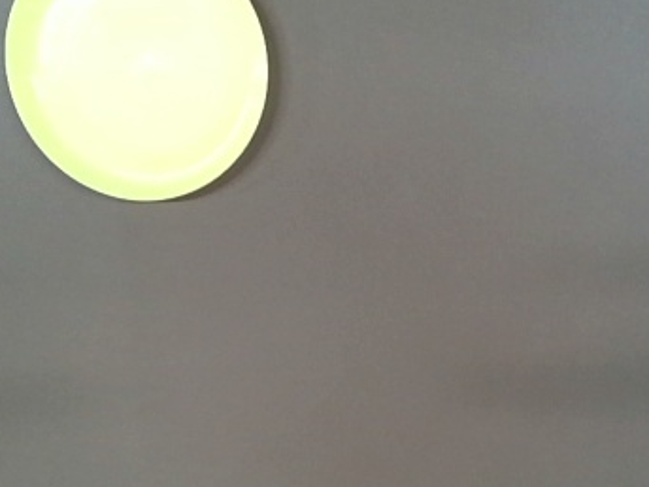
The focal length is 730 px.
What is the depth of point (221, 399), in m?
0.606
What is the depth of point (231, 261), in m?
0.571
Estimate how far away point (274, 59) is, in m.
0.527
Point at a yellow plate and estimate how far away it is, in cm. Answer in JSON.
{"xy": [134, 33], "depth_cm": 51.8}
